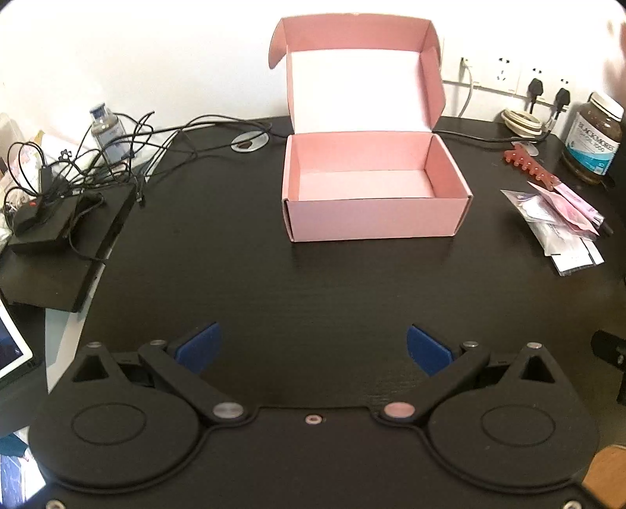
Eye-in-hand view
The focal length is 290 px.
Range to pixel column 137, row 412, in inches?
2.0
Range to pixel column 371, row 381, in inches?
8.1
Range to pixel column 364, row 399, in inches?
7.7
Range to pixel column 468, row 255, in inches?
10.6
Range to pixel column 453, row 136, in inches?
16.2
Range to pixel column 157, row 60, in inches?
15.2
